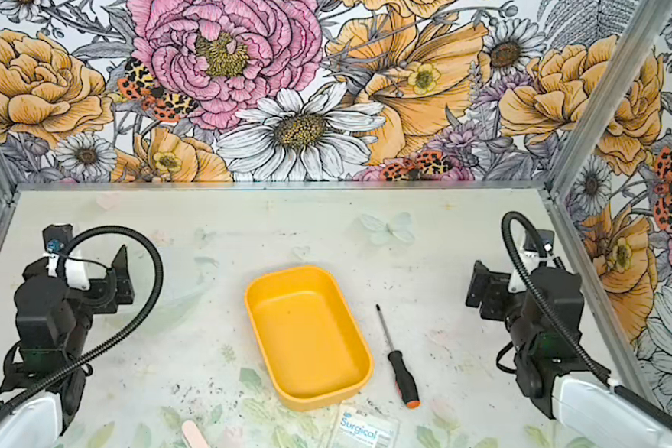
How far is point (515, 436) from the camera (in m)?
0.903
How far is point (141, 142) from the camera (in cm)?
119.4
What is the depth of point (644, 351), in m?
1.014
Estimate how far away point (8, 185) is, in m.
1.249
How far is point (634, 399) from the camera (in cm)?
55.8
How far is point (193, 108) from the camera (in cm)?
112.6
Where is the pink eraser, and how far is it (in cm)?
(197, 445), 85.7 cm
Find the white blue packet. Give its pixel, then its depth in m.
(361, 446), 0.878 m
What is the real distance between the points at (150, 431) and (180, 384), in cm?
8.8
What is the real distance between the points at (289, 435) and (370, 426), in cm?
12.5
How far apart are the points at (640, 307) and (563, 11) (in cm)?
52.9
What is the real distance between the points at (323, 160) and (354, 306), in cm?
35.2
